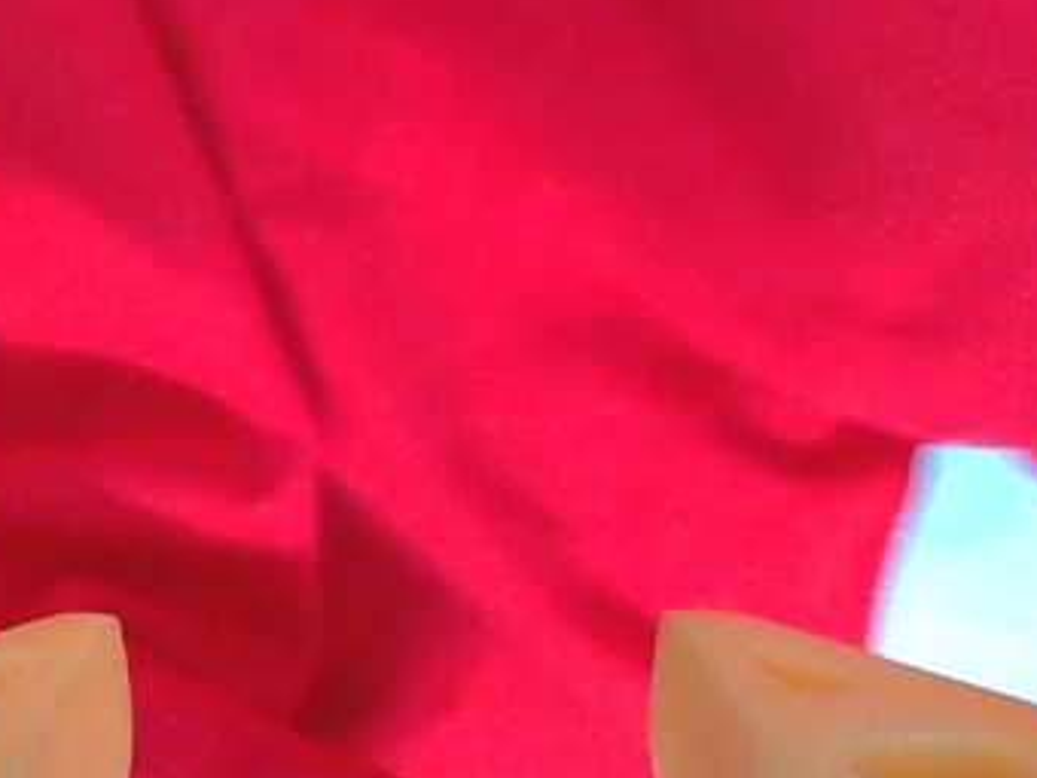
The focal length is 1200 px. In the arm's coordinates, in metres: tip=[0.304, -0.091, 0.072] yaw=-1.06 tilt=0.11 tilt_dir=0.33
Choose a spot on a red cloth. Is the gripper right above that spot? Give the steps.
Red cloth: pixel (318, 83)
Going straight down, the gripper lands at: (376, 385)
Error right in the image ≈ -0.006 m
Error up in the image ≈ 0.035 m
Image right, in the arm's axes = (cos(yaw), sin(yaw)) = (cos(-1.06), sin(-1.06)) = (0.489, -0.872)
Image up, in the arm's axes = (-sin(yaw), cos(yaw)) = (0.872, 0.489)
Move = error right × image right + error up × image up = -0.006 × (0.489, -0.872) + 0.035 × (0.872, 0.489) = (0.028, 0.022) m
Goal = tip + move = (0.304, -0.091) + (0.028, 0.022) = (0.332, -0.069) m
Length of the move = √(0.028² + 0.022²) = 0.036 m
Lined up (within 0.02 m)? 0.036 ≥ 0.02, so no
